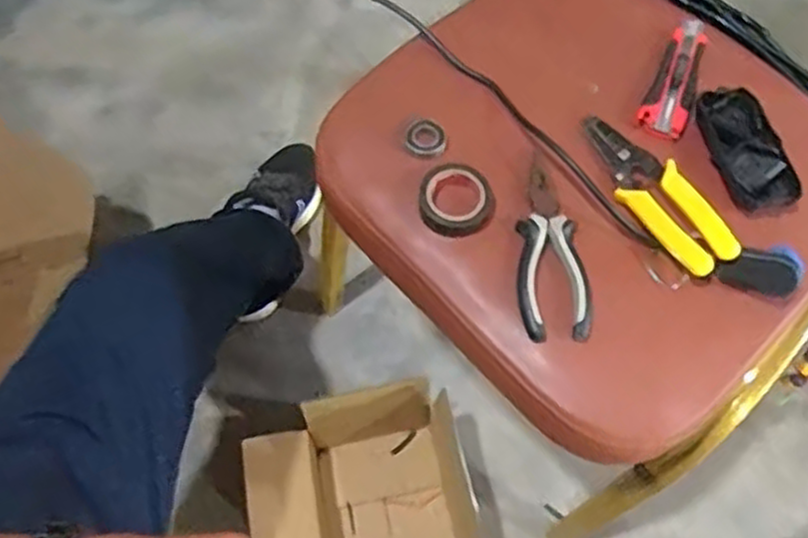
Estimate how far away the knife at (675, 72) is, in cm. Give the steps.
Edges: (701, 22), (651, 132)
True span across the line of sight ≈ 10.7 cm
Span in pixels = √((701 − 651)² + (132 − 22)²) = 121 px
Focal length ≈ 740 px
Distance from the camera = focal length × true span ÷ span in pixels = 740 × 10.7 ÷ 121 = 65.4 cm
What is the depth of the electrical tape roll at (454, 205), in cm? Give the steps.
Edges: (418, 200), (494, 200)
True span across the line of sight ≈ 5.8 cm
Span in pixels = 494 − 418 = 76 px
Distance from the camera = focal length × true span ÷ span in pixels = 740 × 5.8 ÷ 76 = 56.5 cm
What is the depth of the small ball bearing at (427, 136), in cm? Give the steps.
Edges: (403, 138), (446, 138)
True span across the line of sight ≈ 3.4 cm
Span in pixels = 446 − 403 = 43 px
Distance from the camera = focal length × true span ÷ span in pixels = 740 × 3.4 ÷ 43 = 58.5 cm
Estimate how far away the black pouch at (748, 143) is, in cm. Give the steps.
Edges: (717, 89), (775, 213)
True span across the line of sight ≈ 11.2 cm
Span in pixels = √((775 − 717)² + (213 − 89)²) = 137 px
Distance from the camera = focal length × true span ÷ span in pixels = 740 × 11.2 ÷ 137 = 60.5 cm
